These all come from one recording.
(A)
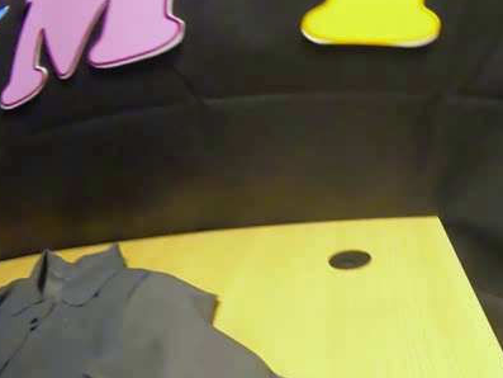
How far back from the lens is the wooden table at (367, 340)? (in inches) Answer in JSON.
{"estimate_in": 12.0}
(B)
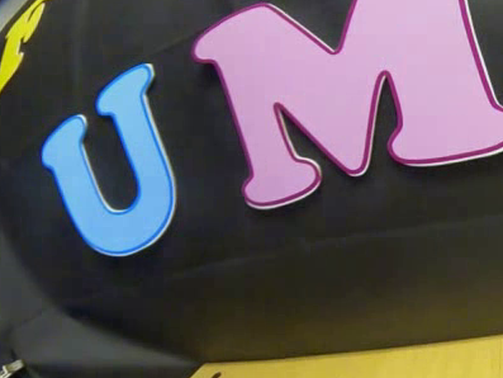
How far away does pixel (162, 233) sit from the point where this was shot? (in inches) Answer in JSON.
{"estimate_in": 25.9}
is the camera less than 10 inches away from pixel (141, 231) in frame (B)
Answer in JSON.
{"estimate": false}
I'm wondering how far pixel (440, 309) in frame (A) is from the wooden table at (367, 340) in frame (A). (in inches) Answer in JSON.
{"estimate_in": 3.3}
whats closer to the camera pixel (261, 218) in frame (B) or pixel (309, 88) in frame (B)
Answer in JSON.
{"estimate": "pixel (309, 88) in frame (B)"}
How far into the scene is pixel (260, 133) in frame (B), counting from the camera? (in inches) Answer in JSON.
{"estimate_in": 20.2}
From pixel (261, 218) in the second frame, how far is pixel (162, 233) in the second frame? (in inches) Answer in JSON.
{"estimate_in": 7.4}
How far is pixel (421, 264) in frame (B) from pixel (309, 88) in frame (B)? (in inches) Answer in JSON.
{"estimate_in": 11.4}
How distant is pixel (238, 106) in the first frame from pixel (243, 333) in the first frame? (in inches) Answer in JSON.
{"estimate_in": 12.9}
